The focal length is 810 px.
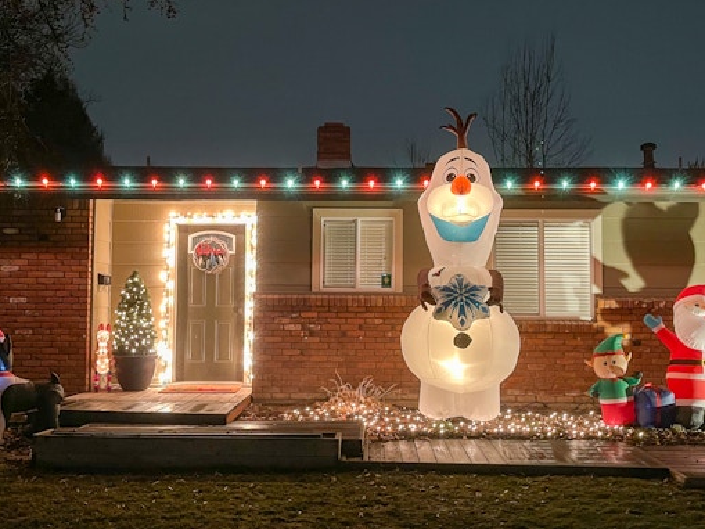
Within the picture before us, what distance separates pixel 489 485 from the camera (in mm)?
6754

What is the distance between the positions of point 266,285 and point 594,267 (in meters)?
4.22

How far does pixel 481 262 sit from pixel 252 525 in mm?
3453

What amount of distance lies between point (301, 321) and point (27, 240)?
3.67 meters

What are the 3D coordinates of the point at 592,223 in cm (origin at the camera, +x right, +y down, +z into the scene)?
(308, -52, 1037)

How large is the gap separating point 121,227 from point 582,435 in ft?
22.0

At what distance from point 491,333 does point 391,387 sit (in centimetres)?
282

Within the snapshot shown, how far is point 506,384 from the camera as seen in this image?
1014 cm

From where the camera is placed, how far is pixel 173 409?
8752mm

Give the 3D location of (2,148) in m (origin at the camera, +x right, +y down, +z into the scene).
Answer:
(-4.09, -1.35, 9.42)

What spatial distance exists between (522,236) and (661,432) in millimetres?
3040

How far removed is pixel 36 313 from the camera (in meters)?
10.3

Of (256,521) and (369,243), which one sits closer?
(256,521)

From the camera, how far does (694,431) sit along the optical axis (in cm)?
860

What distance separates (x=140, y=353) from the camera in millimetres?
10231

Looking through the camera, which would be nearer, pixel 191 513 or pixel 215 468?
pixel 191 513

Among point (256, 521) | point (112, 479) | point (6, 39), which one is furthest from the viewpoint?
point (6, 39)

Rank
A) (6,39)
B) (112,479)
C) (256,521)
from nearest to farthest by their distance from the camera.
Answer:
(256,521) → (112,479) → (6,39)

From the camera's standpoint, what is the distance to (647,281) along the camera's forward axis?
10210 mm

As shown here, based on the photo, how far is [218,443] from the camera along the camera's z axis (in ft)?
23.9

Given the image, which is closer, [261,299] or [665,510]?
[665,510]

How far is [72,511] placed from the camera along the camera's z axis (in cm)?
596

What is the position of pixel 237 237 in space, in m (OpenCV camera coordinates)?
(-1.62, -0.38, 11.36)
